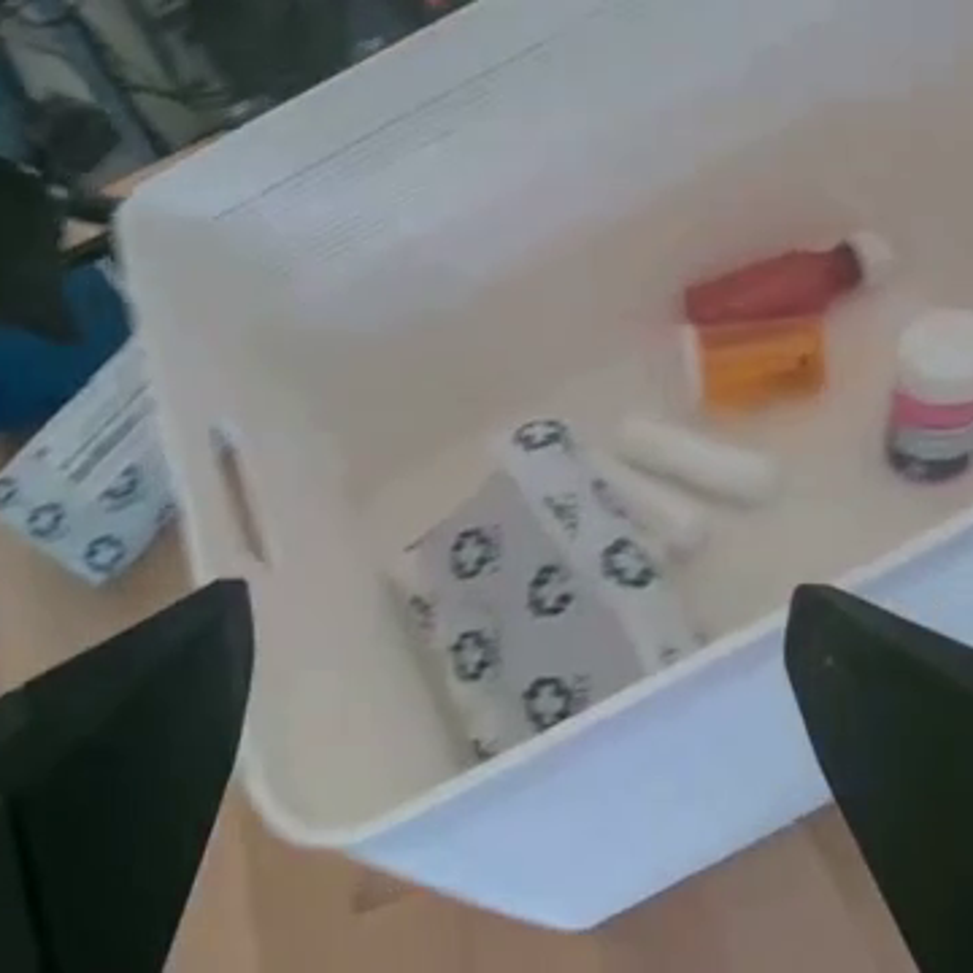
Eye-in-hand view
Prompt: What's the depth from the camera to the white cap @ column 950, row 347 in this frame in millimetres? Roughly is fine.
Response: 360 mm

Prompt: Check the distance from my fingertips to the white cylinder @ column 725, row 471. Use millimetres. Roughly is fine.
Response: 354 mm

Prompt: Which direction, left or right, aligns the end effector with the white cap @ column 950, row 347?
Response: right

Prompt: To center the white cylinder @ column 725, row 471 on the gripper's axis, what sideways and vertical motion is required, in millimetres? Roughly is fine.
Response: 134 mm to the right / 89 mm down

